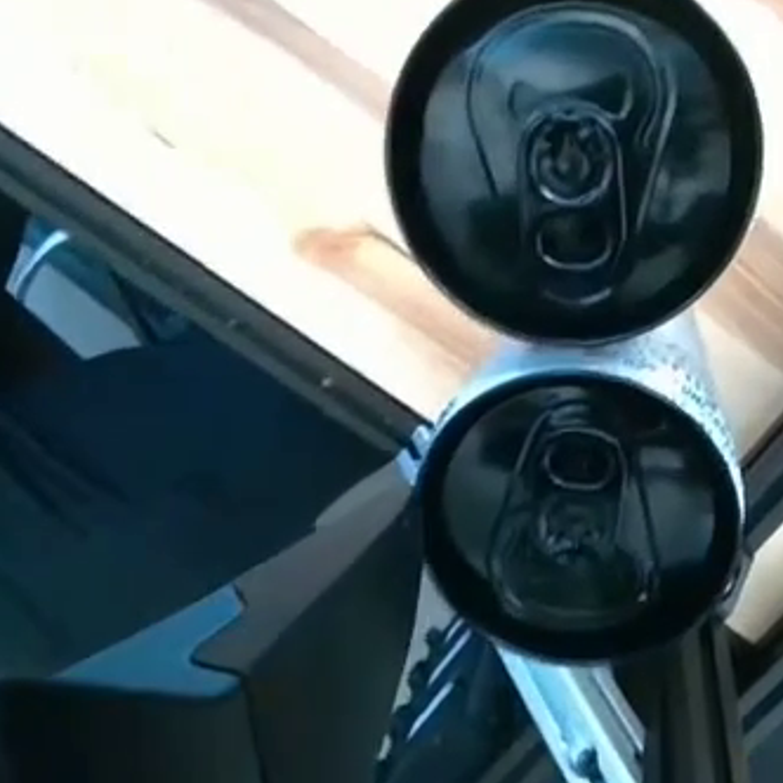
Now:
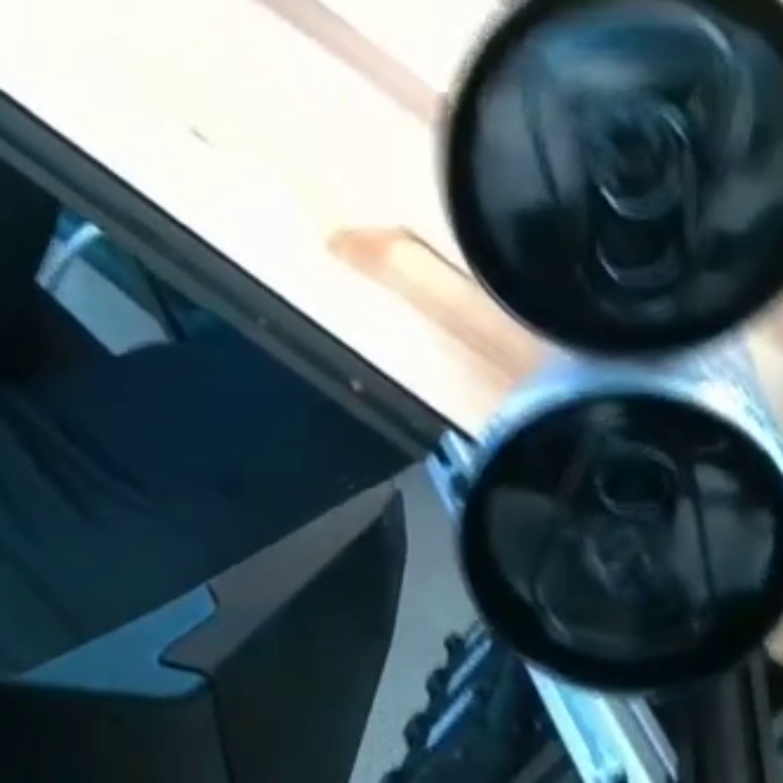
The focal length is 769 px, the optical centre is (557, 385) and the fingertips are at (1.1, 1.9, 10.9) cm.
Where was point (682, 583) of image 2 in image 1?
[630, 556]
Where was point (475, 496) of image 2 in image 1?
[431, 477]
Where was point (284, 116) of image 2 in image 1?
[245, 118]
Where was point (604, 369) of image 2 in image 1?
[549, 353]
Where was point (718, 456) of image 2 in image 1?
[659, 435]
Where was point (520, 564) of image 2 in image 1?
[475, 541]
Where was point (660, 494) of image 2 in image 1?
[606, 472]
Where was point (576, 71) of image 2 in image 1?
[510, 72]
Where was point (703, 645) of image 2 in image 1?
[650, 613]
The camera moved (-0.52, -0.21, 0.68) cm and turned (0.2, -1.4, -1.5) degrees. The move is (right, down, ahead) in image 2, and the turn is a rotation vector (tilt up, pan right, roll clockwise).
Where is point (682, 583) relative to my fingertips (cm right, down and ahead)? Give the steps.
In image 1: (630, 556)
Lens distortion: small
With the camera's turn undone = (630, 556) rotated by (-0.2, 1.4, 1.5) degrees = (645, 561)
Parallax in x = 645 - 682 = -37 px
Pixels from centre = 645 - 557 = 88 px
Depth = (focal length * move right - pixels from centre * move ahead) / parallax = (769 * (-0.52) - 88 * 0.68) / (-37) = (-399.88 - 59.84) / (-37) = -459.72 / (-37) = 12.4 cm
Right of the camera = (x - centre x) * depth / focal length = (682 - 557) * 12.4 / 769 = 2.0 cm
Down from the camera = (y - centre y) * depth / focal length = (583 - 385) * 12.4 / 769 = 3.2 cm
Offset = (right, down, depth) - fingertips = (2.0, 3.2, 12.4) - (1.1, 1.9, 10.9) = (0.9, 1.3, 1.5) cm
Would closing now pinch that exact spot? maybe
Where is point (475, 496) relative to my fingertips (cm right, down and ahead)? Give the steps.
In image 1: (431, 477)
Lens distortion: small
With the camera's turn undone = (431, 477) rotated by (-0.2, 1.4, 1.5) degrees = (448, 476)
Parallax in x = 448 - 475 = -27 px
Pixels from centre = 448 - 557 = -109 px
Depth = (focal length * move right - pixels from centre * move ahead) / parallax = (769 * (-0.52) - (-109) * 0.68) / (-27) = (-399.88 - (-74.12)) / (-27) = -325.76 / (-27) = 12.1 cm
Right of the camera = (x - centre x) * depth / focal length = (475 - 557) * 12.1 / 769 = -1.3 cm
Down from the camera = (y - centre y) * depth / focal length = (496 - 385) * 12.1 / 769 = 1.7 cm
Offset = (right, down, depth) - fingertips = (-1.3, 1.7, 12.1) - (1.1, 1.9, 10.9) = (-2.4, -0.2, 1.2) cm
Would closing now pinch that exact spot? maybe
